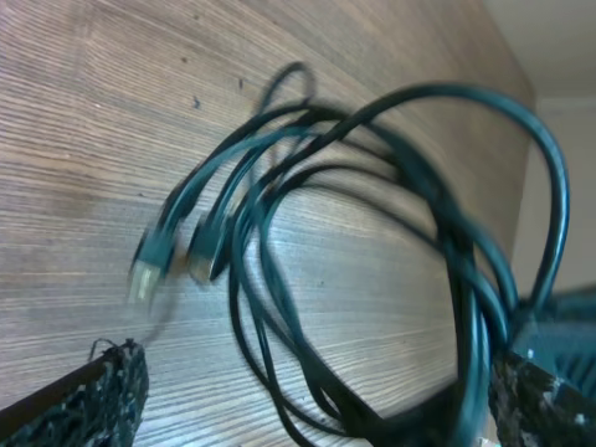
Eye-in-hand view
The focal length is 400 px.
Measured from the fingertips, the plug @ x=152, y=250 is 19.6 centimetres away.
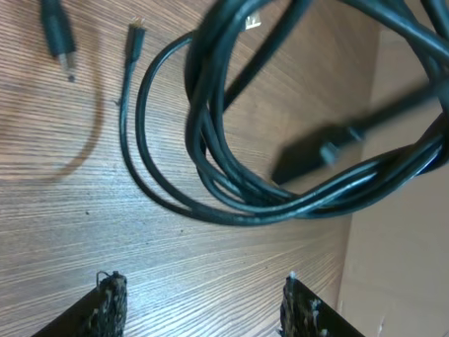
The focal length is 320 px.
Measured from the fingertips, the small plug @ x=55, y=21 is 18.7 centimetres away.
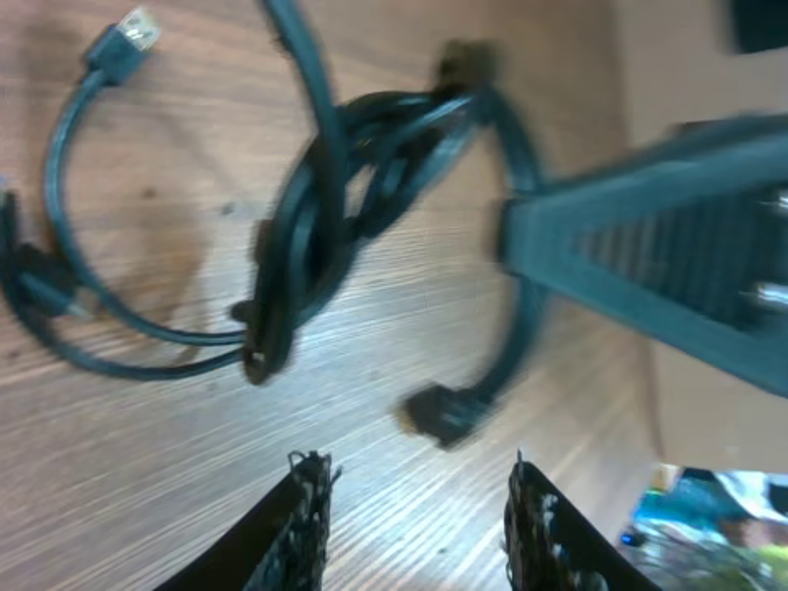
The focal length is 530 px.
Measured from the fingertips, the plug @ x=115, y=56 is 21.8 centimetres away.
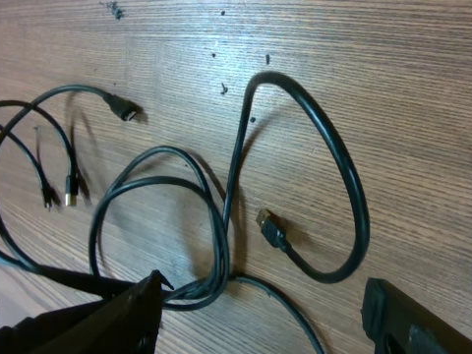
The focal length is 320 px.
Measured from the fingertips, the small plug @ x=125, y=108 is 24.3 centimetres away.
